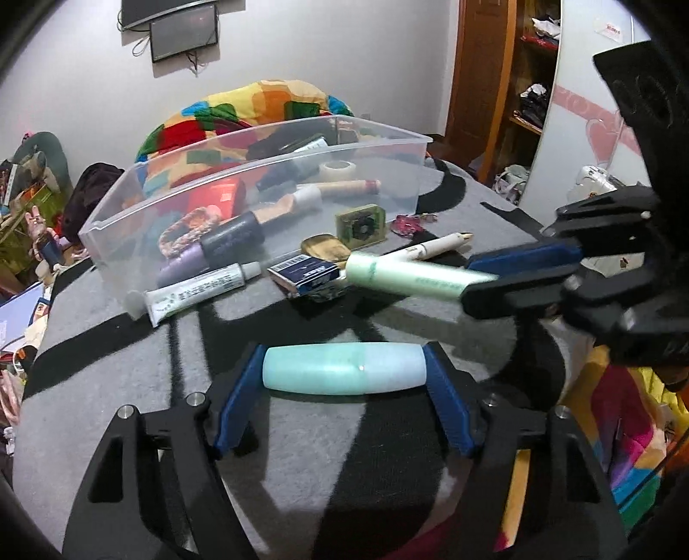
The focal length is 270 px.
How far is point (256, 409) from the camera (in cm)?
10.5
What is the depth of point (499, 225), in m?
0.227
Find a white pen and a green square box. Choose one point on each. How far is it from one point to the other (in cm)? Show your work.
White pen: at (435, 245), depth ≈ 17.7 cm
Green square box: at (360, 222), depth ≈ 18.8 cm
Gap across the image ≈ 5.5 cm
Depth gap = 18.8 - 17.7 = 1.1 cm
Total distance = √(gap across the image² + depth gap²) = √(5.5² + 1.1²) = 5.6 cm
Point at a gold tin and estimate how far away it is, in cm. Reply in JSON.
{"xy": [323, 247], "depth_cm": 17.7}
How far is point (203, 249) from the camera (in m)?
0.150
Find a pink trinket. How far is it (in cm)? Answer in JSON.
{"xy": [407, 224], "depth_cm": 20.7}
